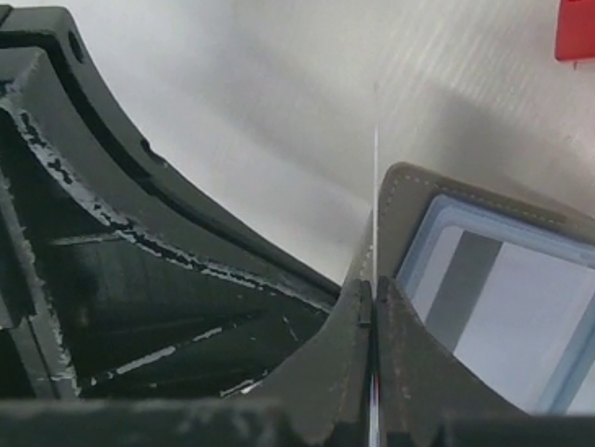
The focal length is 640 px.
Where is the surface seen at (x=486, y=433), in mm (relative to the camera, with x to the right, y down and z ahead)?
(10, 11, 32)

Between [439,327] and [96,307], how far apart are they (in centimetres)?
11.4

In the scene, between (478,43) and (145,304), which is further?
(478,43)

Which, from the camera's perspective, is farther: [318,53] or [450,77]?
[318,53]

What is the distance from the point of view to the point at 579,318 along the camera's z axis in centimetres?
19.4

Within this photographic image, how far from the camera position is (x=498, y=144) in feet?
0.693

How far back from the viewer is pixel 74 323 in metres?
0.157

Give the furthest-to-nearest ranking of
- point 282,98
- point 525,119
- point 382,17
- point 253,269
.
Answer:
point 282,98 → point 382,17 → point 525,119 → point 253,269

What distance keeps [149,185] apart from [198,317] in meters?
0.038

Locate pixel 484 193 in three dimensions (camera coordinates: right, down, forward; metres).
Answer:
(0.065, -0.010, 0.214)

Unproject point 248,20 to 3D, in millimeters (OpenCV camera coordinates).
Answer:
(-19, -81, 258)

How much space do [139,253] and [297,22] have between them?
129mm

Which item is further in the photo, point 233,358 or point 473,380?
point 233,358

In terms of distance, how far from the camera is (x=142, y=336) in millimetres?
171

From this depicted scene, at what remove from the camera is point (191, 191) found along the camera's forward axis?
0.175m

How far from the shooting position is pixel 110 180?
0.145 metres

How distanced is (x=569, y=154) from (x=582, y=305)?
49mm

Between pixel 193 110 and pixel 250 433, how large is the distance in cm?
25.6

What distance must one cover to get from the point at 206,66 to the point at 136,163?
12.5 centimetres

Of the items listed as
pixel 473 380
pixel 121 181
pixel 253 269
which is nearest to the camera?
pixel 473 380

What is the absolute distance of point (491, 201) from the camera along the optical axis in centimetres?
21.0

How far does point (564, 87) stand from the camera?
0.196 meters

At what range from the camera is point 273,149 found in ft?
0.855
